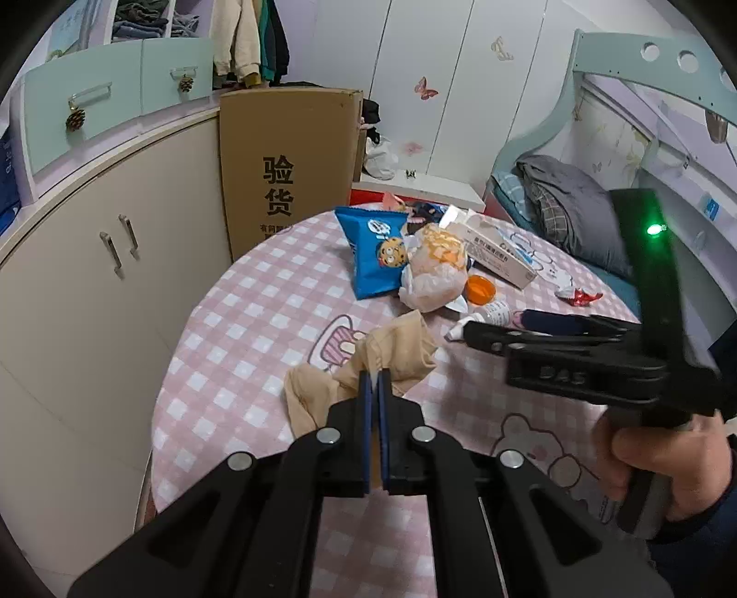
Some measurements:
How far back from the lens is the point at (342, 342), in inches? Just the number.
7.8
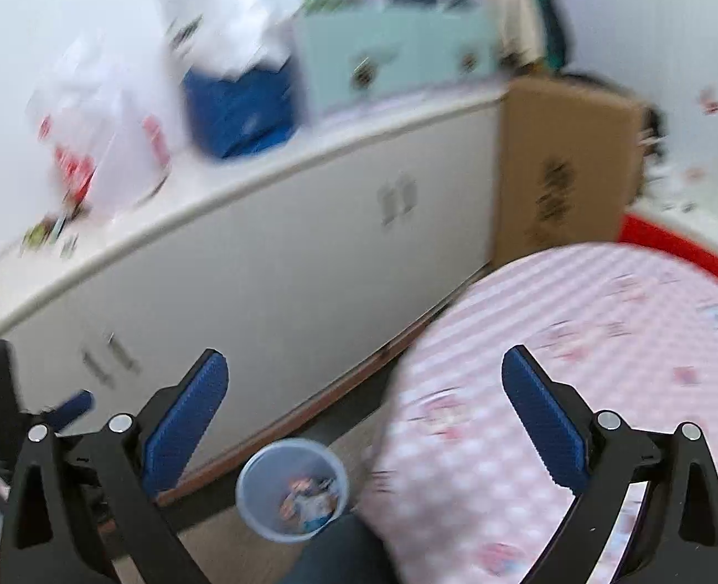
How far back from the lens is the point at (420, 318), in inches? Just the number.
47.6
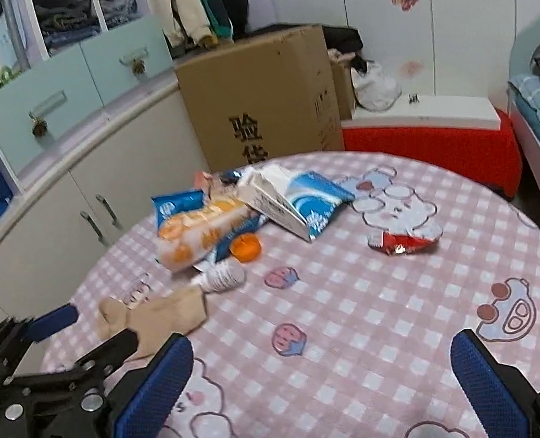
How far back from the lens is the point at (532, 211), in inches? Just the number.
40.5
